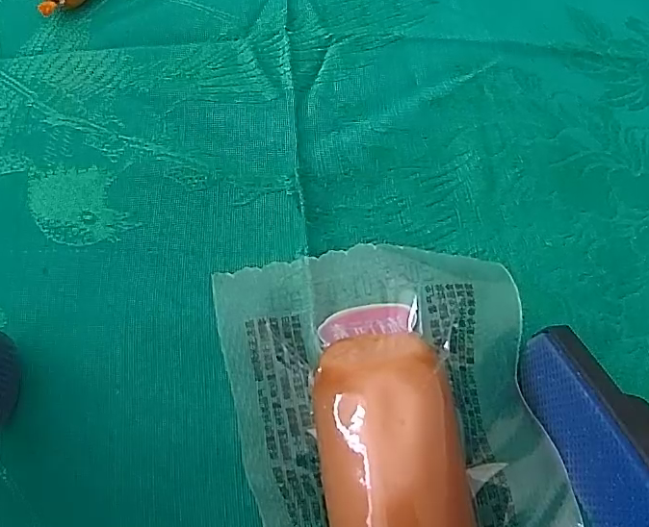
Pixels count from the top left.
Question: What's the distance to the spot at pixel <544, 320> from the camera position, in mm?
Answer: 124 mm

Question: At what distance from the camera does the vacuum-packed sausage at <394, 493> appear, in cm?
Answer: 9 cm

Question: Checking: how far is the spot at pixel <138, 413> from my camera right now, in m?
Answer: 0.11 m

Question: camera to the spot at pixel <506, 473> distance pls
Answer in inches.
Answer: 4 in

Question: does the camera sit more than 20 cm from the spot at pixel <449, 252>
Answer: no

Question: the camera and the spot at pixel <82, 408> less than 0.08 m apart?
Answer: no

